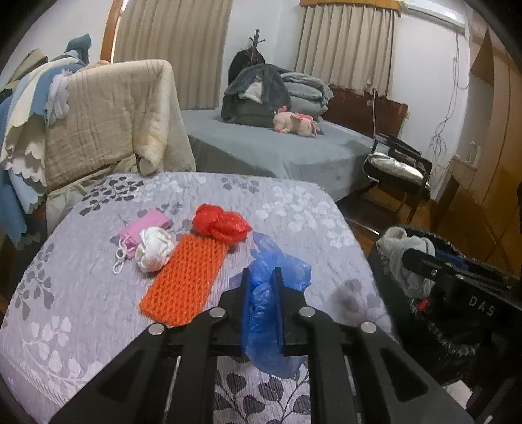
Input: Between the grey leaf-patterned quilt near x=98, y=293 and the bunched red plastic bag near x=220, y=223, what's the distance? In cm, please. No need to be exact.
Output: ~19 cm
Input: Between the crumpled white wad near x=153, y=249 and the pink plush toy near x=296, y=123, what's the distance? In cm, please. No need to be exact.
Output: ~124 cm
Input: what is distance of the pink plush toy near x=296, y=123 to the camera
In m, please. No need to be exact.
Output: 1.17 m or so.
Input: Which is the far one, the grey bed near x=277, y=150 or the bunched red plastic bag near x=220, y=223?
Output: The grey bed is further.
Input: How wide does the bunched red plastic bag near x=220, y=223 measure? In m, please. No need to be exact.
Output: Approximately 0.05 m.
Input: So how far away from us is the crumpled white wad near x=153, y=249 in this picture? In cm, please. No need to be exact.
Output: I'd estimate 20 cm.
